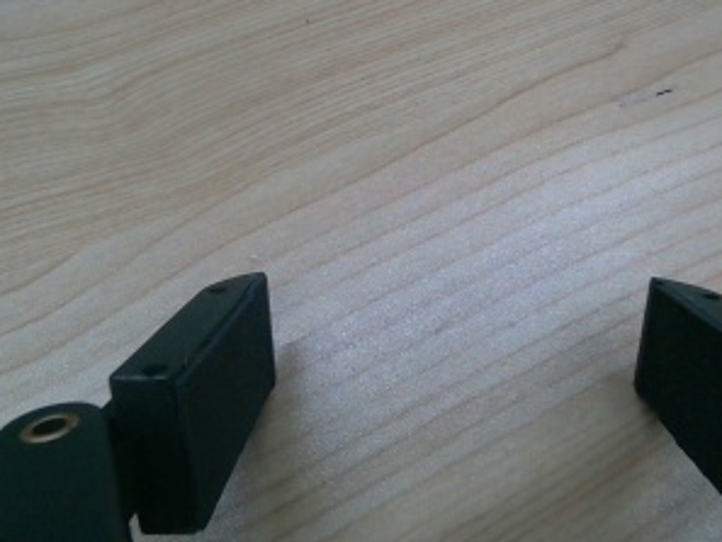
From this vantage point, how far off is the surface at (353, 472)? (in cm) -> 9.6
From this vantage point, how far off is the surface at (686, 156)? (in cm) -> 12.8
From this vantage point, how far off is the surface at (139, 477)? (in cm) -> 6.5
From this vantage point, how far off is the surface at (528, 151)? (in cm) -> 13.1
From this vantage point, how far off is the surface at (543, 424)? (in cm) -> 9.8
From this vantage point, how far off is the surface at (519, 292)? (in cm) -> 11.2
